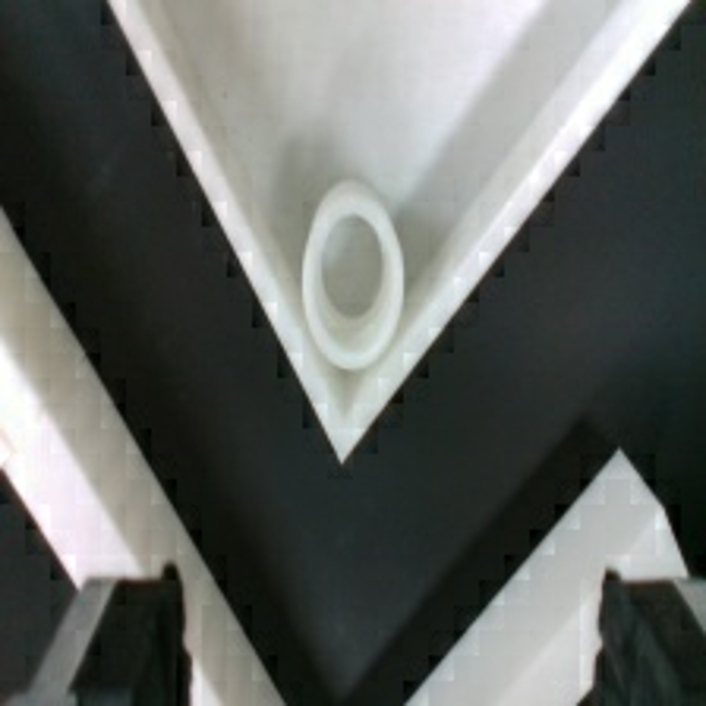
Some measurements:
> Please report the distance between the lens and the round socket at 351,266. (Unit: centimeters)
18.6 centimeters
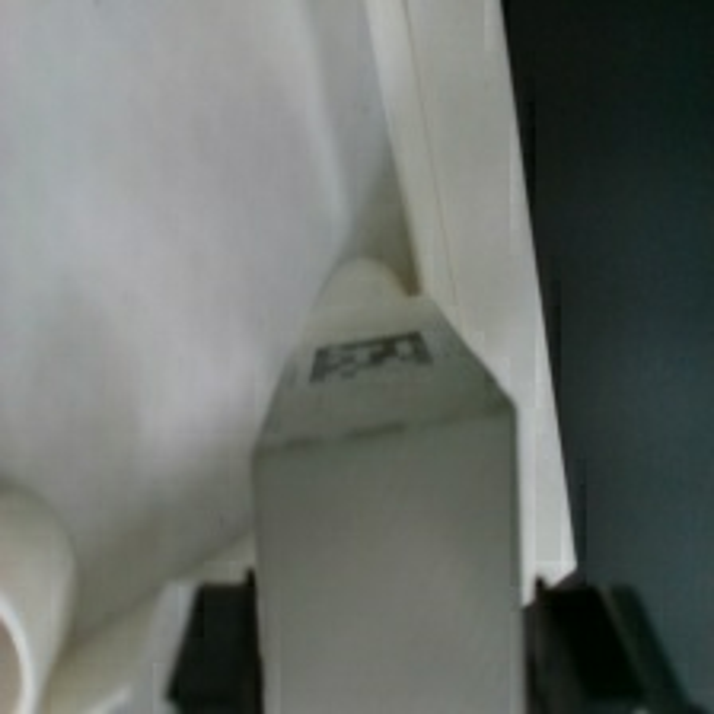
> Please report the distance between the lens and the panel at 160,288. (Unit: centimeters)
14.8 centimeters
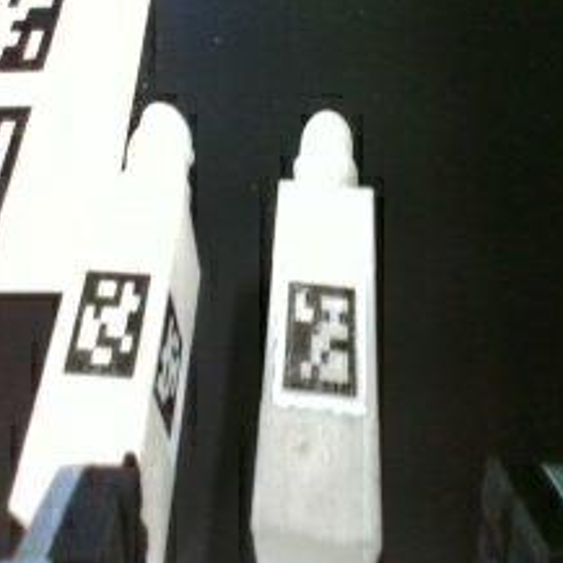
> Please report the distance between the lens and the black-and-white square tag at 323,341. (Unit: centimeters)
11.1 centimeters
